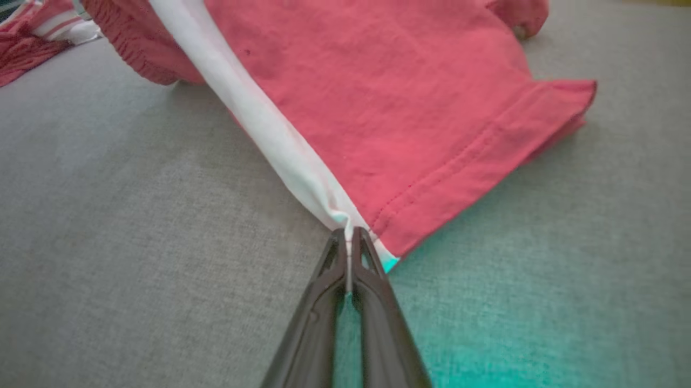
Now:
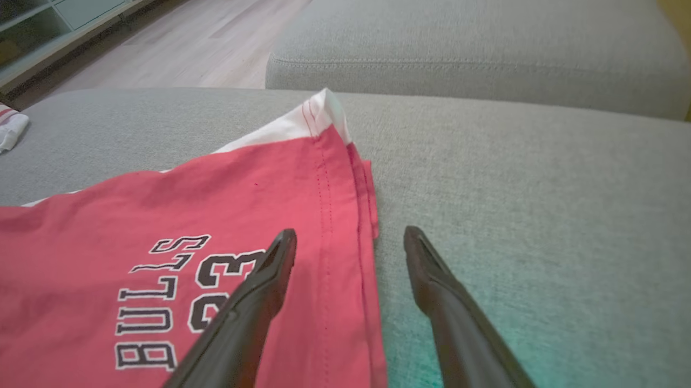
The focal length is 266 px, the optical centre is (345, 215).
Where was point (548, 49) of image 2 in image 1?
out of view
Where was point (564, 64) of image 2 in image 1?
out of view
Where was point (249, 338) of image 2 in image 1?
on the gripper
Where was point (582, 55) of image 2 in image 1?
out of view
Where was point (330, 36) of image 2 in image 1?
out of view
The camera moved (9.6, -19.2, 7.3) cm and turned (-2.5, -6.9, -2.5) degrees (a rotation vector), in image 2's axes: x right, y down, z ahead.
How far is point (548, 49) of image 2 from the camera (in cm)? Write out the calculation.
Same point in image 1: out of view, so can't triangulate
Depth ≈ 28.4 cm
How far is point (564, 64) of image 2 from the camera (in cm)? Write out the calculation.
Same point in image 1: out of view, so can't triangulate
Depth ≈ 27.8 cm
